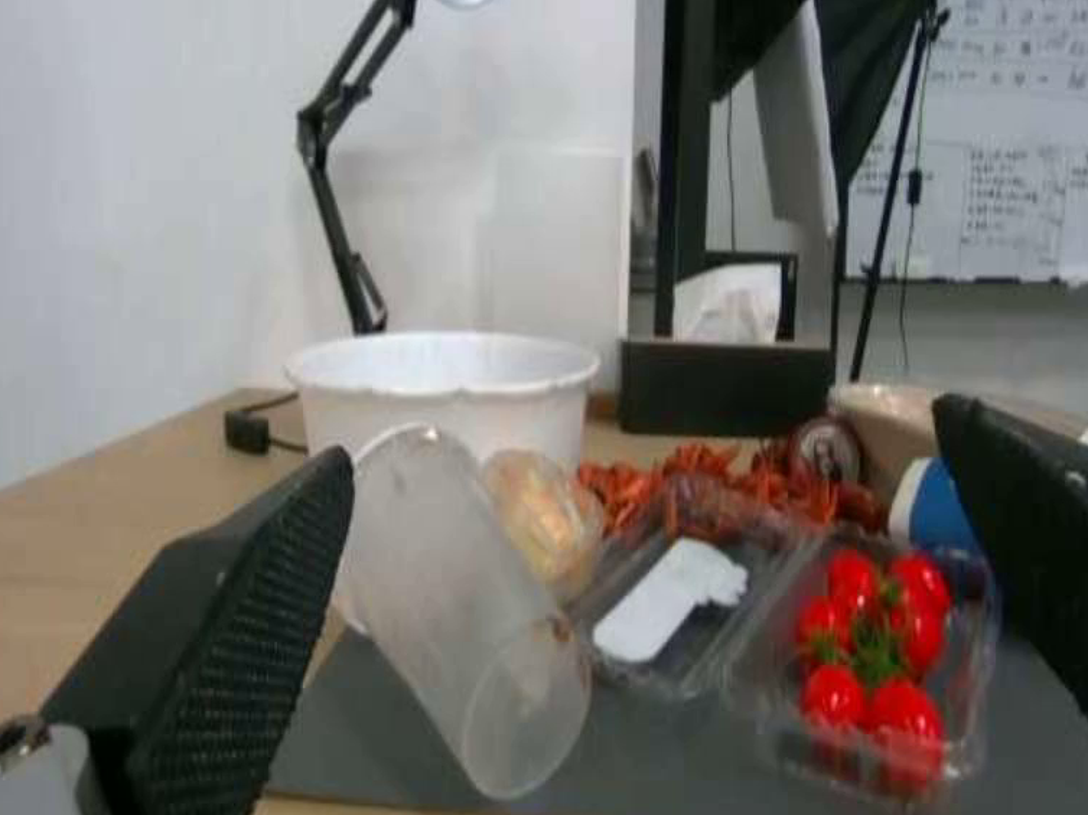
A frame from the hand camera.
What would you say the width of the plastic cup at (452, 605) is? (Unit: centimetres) About 6.7 cm
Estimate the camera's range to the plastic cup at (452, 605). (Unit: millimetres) About 267 mm
